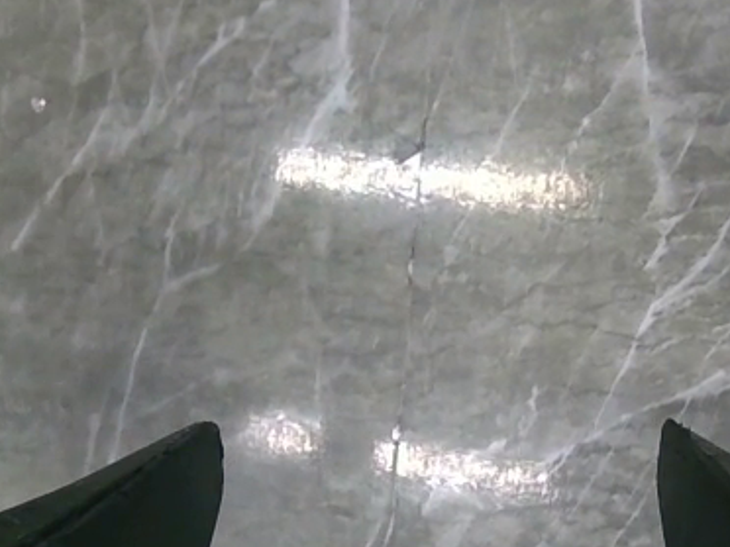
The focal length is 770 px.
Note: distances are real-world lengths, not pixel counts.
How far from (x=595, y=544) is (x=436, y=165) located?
0.155 meters

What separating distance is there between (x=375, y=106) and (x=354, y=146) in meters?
0.017

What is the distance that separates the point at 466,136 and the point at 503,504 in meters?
0.141

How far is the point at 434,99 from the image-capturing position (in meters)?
0.292

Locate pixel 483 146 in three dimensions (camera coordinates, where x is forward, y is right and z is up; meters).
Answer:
(0.286, 0.044, 0.047)

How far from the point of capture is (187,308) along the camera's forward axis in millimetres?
341

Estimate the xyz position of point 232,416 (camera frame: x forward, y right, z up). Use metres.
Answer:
(0.335, -0.056, -0.062)

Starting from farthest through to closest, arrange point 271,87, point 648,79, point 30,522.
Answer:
point 271,87 → point 648,79 → point 30,522

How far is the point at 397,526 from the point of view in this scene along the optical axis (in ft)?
1.006

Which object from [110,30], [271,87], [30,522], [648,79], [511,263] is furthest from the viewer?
[110,30]

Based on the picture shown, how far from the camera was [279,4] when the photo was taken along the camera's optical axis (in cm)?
31.6

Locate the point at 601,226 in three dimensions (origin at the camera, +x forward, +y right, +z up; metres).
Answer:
(0.269, 0.084, 0.017)

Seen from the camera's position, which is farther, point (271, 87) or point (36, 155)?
point (36, 155)

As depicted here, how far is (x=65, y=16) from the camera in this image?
357 millimetres

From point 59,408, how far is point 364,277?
16.7 centimetres

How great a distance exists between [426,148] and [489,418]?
10.5 centimetres

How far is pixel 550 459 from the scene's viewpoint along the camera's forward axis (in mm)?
280

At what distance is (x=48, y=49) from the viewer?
0.362 metres

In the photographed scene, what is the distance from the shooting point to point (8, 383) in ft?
1.260

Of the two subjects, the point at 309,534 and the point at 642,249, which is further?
the point at 309,534

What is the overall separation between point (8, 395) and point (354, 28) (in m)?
0.238

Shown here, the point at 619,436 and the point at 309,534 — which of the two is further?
the point at 309,534

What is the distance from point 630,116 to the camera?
0.264 meters
